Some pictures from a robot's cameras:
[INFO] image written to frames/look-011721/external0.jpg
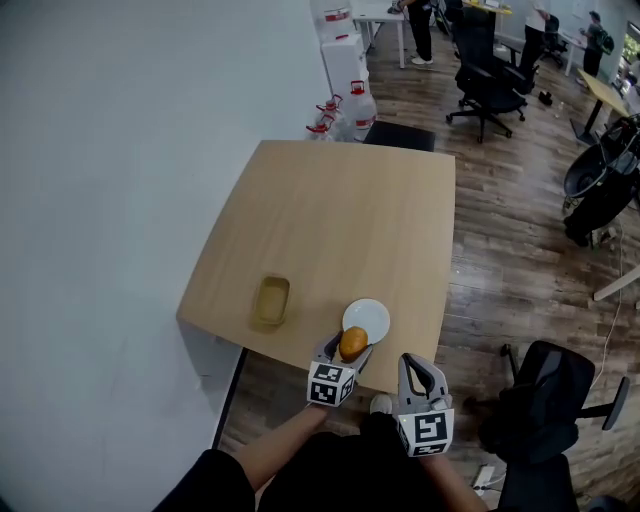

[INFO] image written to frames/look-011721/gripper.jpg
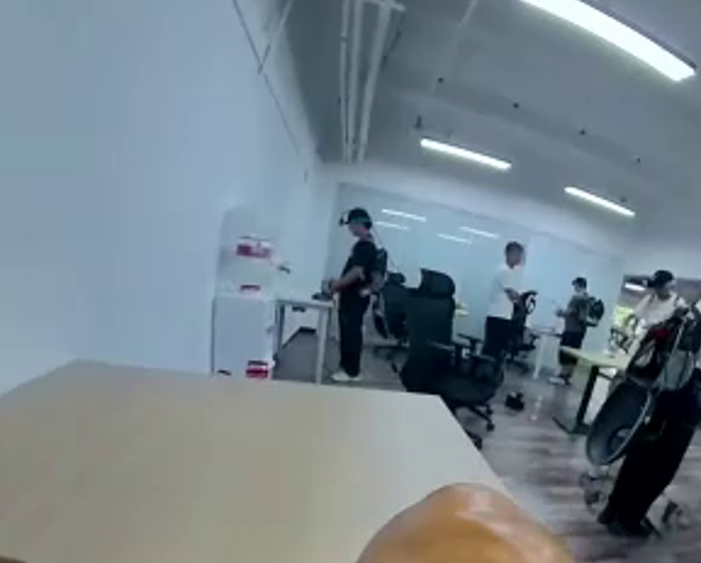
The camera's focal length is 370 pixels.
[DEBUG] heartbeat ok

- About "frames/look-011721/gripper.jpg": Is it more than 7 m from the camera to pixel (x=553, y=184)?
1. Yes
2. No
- 2.
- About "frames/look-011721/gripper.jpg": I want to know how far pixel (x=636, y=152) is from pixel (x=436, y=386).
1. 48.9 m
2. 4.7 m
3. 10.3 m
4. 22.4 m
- 2.
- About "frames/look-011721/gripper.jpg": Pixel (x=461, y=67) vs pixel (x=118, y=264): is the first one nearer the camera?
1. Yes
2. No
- 2.
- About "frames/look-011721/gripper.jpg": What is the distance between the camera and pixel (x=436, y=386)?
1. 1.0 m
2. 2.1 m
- 2.
